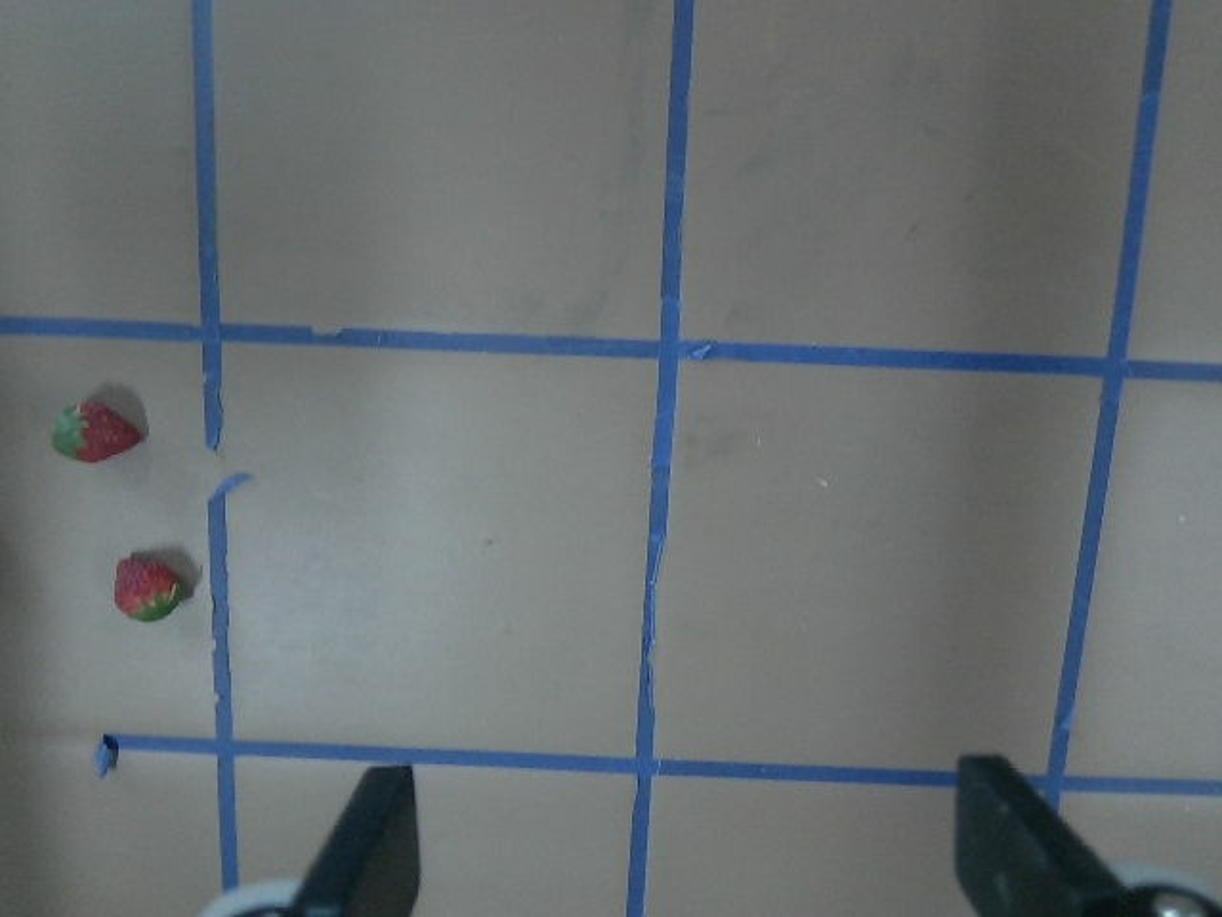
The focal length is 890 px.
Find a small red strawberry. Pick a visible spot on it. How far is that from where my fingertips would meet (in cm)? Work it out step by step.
Where the fingertips would meet: pixel (681, 780), depth ≈ 16.0 cm
Small red strawberry: pixel (90, 434), depth ≈ 45.5 cm
Ahead = object depth - fingertip depth = 45.5 - 16.0 = 29.5 cm
Right of the fingertips ≈ -28.1 cm
Down from the fingertips ≈ -7.2 cm
Distance = √(ahead² + right² + down²) = √(29.5² + (-28.1)² + (-7.2)²) = 41.4 cm
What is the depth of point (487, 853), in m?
0.52
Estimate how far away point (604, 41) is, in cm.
44.5
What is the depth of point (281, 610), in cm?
50.0
